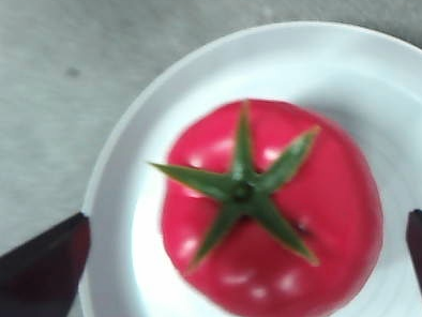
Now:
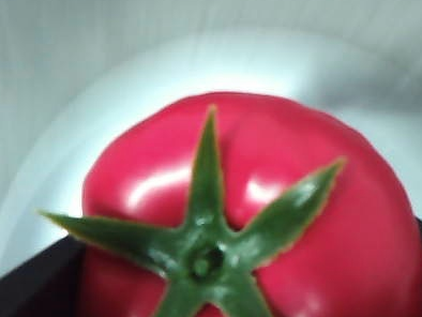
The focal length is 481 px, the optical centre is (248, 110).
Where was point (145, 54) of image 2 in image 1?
[216, 38]
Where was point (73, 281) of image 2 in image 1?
on the gripper
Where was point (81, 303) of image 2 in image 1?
on the gripper
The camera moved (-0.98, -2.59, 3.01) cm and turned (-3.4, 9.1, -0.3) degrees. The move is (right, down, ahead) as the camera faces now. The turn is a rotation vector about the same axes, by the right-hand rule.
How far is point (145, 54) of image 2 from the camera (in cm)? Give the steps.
In image 1: (216, 38)
Lens distortion: small
Corrected for the turn = (216, 38) rotated by (3.4, -9.1, 0.3) degrees = (137, 6)
Disparity in y = 6 − 54 = -48 px
Pixels from centre = 6 − 110 = -104 px
Depth = (focal length × move down − pixels from centre × move ahead) / disparity = (481 × (-2.59) − (-104) × 3.01) / (-48) = (-1245.79 − (-313.04)) / (-48) = -932.75 / (-48) = 19.4 cm
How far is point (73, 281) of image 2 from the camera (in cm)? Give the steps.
In image 1: it moves with the camera, so can't triangulate
Depth ≈ 9.8 cm
